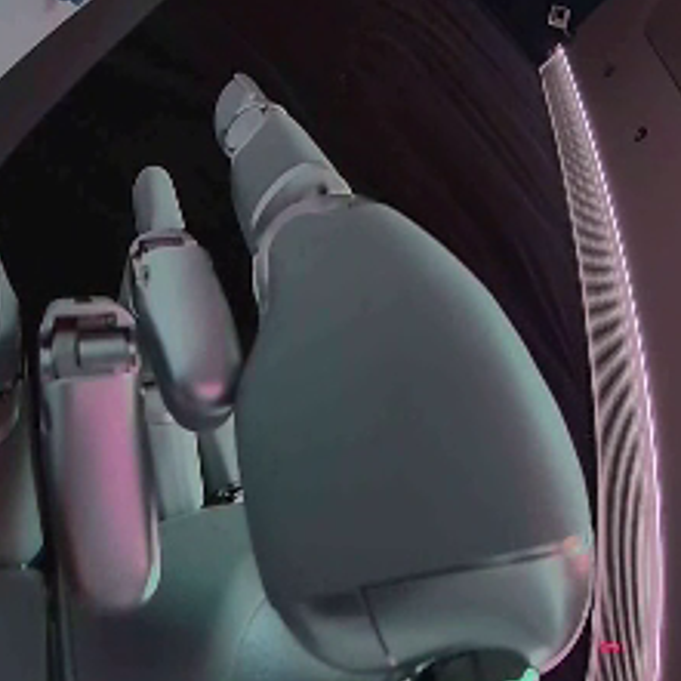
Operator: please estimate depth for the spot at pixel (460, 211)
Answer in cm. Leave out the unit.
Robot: 120
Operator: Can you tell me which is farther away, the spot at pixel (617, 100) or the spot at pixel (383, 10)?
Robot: spot at pixel (617, 100)
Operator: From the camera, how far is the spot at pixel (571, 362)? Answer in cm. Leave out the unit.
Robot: 137
